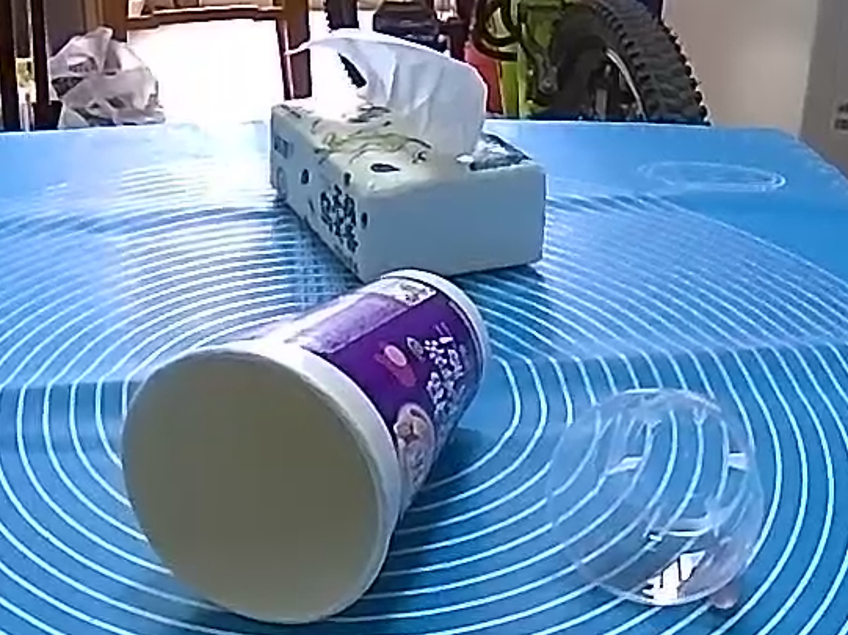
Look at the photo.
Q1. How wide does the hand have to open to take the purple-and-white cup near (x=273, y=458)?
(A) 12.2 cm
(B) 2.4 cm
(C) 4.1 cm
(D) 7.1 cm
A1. (D)

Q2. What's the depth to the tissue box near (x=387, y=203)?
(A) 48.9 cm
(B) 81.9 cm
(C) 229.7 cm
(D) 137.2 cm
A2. (A)

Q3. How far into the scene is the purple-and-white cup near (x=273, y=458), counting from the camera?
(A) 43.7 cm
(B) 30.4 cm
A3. (B)

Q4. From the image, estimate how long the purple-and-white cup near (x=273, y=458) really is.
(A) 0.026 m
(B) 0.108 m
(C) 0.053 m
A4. (B)

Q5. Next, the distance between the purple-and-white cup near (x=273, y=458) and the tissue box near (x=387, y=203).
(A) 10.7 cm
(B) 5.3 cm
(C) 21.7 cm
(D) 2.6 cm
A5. (C)

